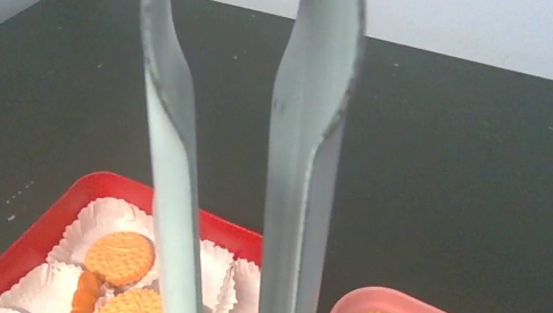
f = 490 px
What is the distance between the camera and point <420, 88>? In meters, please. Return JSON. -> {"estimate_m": 0.521}
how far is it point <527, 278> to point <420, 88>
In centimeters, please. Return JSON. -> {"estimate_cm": 22.8}
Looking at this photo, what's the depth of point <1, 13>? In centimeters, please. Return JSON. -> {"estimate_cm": 67.7}
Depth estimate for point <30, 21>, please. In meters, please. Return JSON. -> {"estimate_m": 0.631}
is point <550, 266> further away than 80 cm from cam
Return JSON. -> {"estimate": false}
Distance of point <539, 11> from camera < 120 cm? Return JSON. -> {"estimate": true}
